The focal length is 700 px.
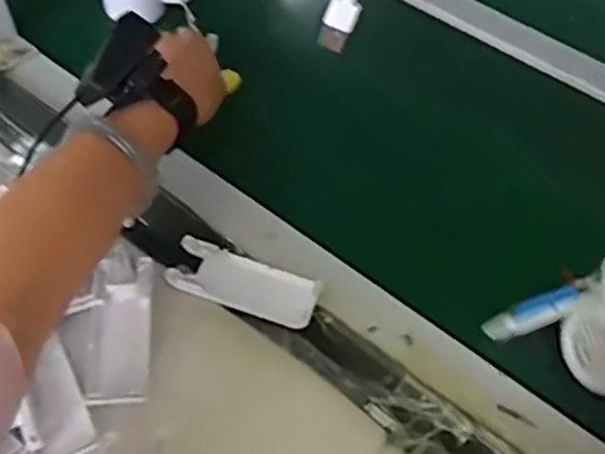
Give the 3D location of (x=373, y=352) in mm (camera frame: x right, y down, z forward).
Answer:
(50, 89, 489)

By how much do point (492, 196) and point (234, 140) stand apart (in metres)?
0.312

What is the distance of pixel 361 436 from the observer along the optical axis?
441mm

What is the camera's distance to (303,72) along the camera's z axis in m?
0.716

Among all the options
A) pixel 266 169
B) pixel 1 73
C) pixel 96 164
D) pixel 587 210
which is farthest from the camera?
pixel 587 210

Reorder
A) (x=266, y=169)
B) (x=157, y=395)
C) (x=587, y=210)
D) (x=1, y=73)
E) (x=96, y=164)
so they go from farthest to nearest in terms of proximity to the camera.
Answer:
(x=587, y=210) > (x=266, y=169) > (x=1, y=73) > (x=157, y=395) > (x=96, y=164)

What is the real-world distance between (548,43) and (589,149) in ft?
0.437

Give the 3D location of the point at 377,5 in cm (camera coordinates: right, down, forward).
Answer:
(7.6, -22.5, 70.8)

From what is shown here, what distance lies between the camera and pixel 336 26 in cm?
33.9

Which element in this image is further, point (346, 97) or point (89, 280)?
point (346, 97)

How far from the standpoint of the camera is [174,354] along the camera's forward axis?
45.6 cm

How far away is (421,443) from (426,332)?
0.255 ft

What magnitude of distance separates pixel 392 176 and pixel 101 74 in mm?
400

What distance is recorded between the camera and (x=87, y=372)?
444 millimetres

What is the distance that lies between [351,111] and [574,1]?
264 millimetres

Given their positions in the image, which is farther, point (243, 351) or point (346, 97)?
point (346, 97)

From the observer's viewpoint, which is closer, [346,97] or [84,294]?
[84,294]

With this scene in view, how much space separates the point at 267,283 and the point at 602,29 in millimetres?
498

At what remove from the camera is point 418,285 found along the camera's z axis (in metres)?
0.830

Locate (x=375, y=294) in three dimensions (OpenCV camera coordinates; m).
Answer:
(0.052, 0.048, 0.498)

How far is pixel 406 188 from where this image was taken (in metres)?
0.793

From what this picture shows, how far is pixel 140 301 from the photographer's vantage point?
47.9cm

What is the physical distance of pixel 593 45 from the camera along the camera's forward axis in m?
0.748
